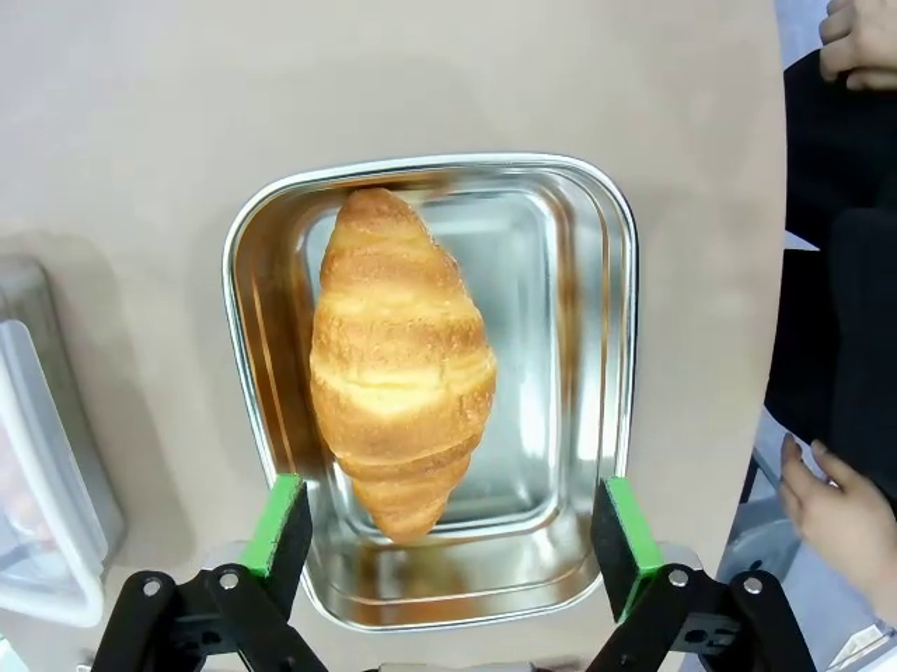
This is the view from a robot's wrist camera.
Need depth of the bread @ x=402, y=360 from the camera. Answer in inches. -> 6.3in.
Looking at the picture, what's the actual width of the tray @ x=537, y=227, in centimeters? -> 12.8cm.
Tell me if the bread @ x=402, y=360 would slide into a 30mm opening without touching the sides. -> No.
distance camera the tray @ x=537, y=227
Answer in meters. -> 0.193m.
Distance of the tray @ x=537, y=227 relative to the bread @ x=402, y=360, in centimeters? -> 7.8cm.
